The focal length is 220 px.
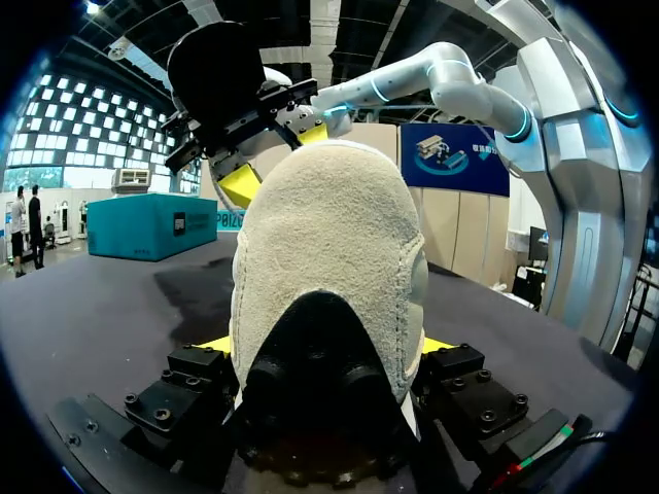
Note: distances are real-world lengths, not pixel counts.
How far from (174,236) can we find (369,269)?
0.512 m

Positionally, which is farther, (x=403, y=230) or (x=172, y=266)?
(x=172, y=266)

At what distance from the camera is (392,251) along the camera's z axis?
66 millimetres

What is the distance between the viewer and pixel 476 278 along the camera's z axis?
2.224m

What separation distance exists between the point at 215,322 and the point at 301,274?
6.29 inches

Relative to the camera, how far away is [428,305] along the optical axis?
0.247 meters

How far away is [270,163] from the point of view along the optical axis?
2240 millimetres

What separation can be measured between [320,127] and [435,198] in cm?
233.0

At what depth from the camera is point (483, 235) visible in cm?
210.1

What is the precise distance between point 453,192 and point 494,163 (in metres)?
0.740

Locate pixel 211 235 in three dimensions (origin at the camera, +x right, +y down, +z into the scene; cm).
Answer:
(-38.2, -5.6, 64.6)

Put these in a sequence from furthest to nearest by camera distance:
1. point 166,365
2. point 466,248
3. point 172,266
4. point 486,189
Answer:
1. point 466,248
2. point 486,189
3. point 172,266
4. point 166,365

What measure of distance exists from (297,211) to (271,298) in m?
0.028

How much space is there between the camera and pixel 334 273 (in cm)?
6.2

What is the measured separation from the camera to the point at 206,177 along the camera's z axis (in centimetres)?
229.9

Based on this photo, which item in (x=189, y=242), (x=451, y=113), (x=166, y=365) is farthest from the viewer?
(x=189, y=242)

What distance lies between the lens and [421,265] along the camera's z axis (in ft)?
0.235

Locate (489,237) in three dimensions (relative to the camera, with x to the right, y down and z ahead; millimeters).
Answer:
(1964, -181, 2105)

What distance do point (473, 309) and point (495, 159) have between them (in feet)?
6.229

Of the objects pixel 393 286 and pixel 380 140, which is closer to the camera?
pixel 393 286

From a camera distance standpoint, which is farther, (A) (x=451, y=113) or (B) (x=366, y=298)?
(A) (x=451, y=113)

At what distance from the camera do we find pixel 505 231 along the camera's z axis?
2.085 metres

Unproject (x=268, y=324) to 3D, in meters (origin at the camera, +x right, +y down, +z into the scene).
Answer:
(-0.018, 0.022, 0.062)
